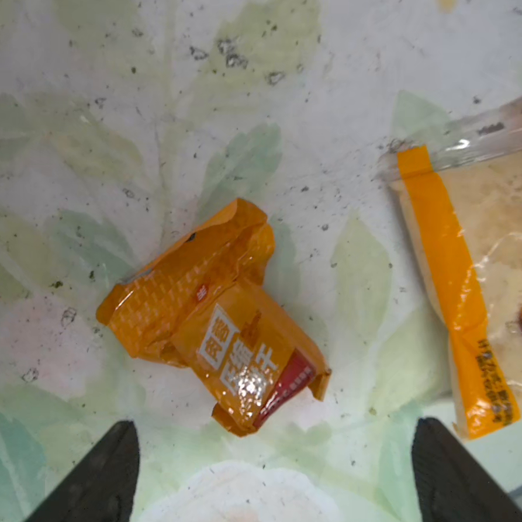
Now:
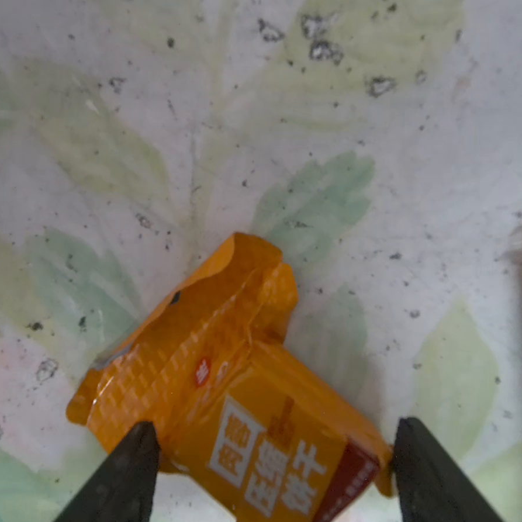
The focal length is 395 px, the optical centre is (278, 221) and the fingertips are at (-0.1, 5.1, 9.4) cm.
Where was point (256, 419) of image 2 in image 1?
[234, 323]
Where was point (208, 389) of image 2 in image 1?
[204, 302]
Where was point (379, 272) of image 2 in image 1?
[296, 201]
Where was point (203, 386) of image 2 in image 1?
[201, 302]
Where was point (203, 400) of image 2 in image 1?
[199, 309]
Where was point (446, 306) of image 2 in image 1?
[345, 217]
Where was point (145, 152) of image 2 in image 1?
[124, 144]
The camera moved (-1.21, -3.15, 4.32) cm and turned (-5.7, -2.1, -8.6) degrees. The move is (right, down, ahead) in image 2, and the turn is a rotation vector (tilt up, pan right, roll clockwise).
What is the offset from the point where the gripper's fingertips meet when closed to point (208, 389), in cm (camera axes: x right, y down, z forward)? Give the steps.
Match in image 1: (204, 302)
Lens distortion: small
Without the rotation = (204, 302) rotated by (5.7, 2.1, 8.6) degrees = (212, 251)
Disparity in y = 251 - 389 = -138 px
Pixels from centre = 251 - 221 = 30 px
Depth = (focal length * move down - pixels from centre * move ahead) / disparity = (395 * (-3.15) - 30 * 4.32) / (-138) = (-1244.25 - 129.6) / (-138) = -1373.85 / (-138) = 10.0 cm
Right of the camera ≈ -1.8 cm
Down from the camera ≈ 4.0 cm
From the fingertips = (right, down, depth) - fingertips = (-1.8, 4.0, 10.0) - (-0.1, 5.1, 9.4) = (-1.7, -1.1, 0.6) cm
Would closing now pinch that exact spot? maybe
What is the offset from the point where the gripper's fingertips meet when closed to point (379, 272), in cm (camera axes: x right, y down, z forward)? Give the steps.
Match in image 1: (296, 201)
Lens distortion: small
Without the rotation = (296, 201) rotated by (5.7, 2.1, 8.6) degrees = (317, 165)
Disparity in y = 165 - 272 = -107 px
Pixels from centre = 165 - 221 = -56 px
Depth = (focal length * move down - pixels from centre * move ahead) / disparity = (395 * (-3.15) - (-56) * 4.32) / (-107) = (-1244.25 - (-241.92)) / (-107) = -1002.33 / (-107) = 9.4 cm
Right of the camera = (x - centre x) * depth / focal length = (379 - 278) * 9.4 / 395 = 2.4 cm
Down from the camera = (y - centre y) * depth / focal length = (272 - 221) * 9.4 / 395 = 1.2 cm
From the fingertips = (right, down, depth) - fingertips = (2.4, 1.2, 9.4) - (-0.1, 5.1, 9.4) = (2.5, -3.9, 0.0) cm
Would closing now pinch that exact spot? no
